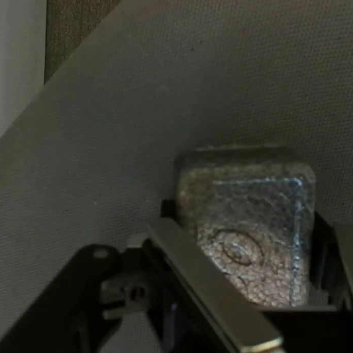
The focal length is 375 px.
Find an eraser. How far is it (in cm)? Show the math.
Pixel: (248, 194)
Edge pixels: (180, 223), (312, 226)
Apparent size = √((312 - 180)² + (226 - 223)²) = 132 px
Real size ≈ 4.9 cm
Distance from the camera = focal length · real size / apparent size = 375 · 4.9 / 132 = 13.9 cm
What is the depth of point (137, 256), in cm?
12.3
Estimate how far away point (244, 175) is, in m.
0.134
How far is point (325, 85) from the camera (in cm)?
17.1
